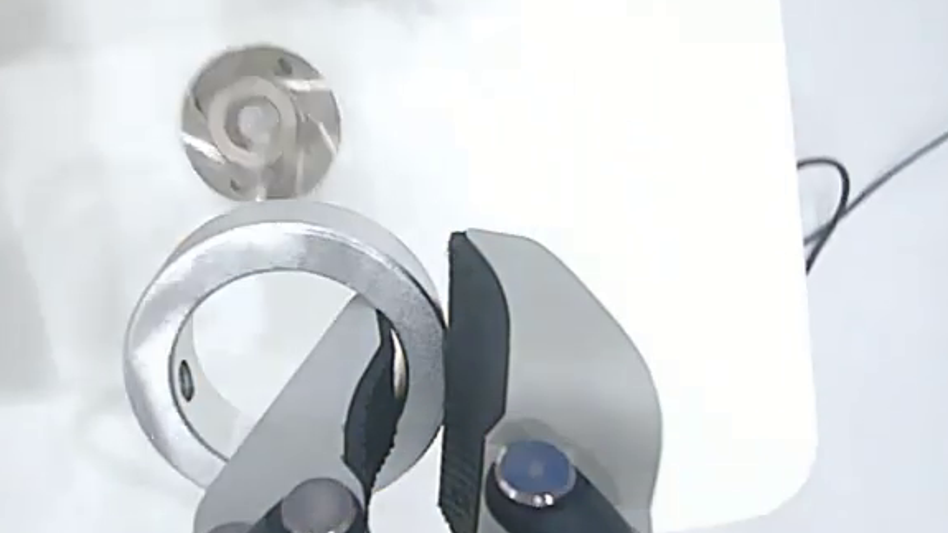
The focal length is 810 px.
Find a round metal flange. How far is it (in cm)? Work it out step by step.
Location: (259, 111)
Edges: (182, 123), (340, 123)
Span in pixels = 340 − 182 = 158 px
True span ≈ 5.6 cm
Depth = focal length × true span ÷ span in pixels = 810 × 5.6 ÷ 158 = 28.7 cm
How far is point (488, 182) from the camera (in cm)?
30.5
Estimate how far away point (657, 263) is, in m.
0.31
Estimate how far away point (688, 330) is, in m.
0.32
